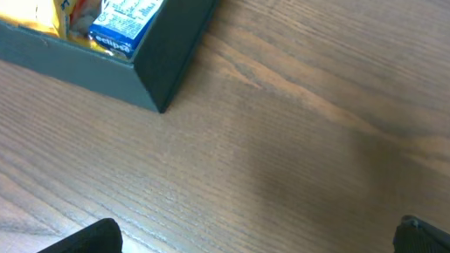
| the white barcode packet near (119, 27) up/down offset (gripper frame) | Up 5.8 centimetres |
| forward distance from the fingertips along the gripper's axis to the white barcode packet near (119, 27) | 13.2 centimetres |
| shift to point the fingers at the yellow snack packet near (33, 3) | Left 14.6 centimetres, up 7.3 centimetres |
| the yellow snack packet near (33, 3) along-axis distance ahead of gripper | 13.0 centimetres |
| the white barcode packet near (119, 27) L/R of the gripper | Left |
